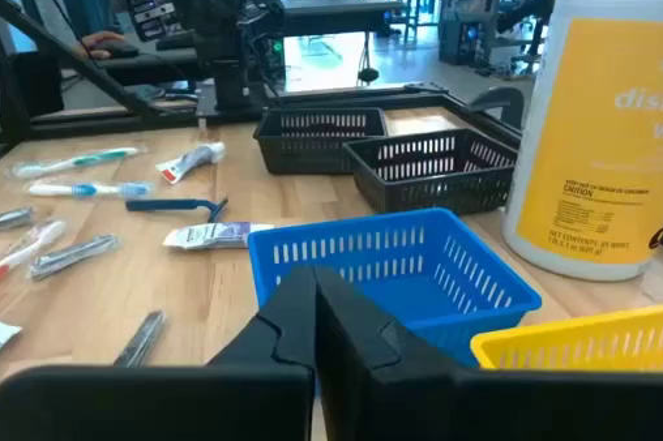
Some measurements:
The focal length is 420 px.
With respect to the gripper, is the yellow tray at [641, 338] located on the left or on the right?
Right.

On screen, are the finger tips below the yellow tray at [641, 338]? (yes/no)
No.

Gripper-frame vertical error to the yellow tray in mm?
Down by 84 mm.

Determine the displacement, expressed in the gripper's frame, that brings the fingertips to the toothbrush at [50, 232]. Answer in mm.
Left by 235 mm, then down by 113 mm, then forward by 284 mm.

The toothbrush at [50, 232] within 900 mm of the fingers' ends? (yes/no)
Yes.

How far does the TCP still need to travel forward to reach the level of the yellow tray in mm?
85 mm.

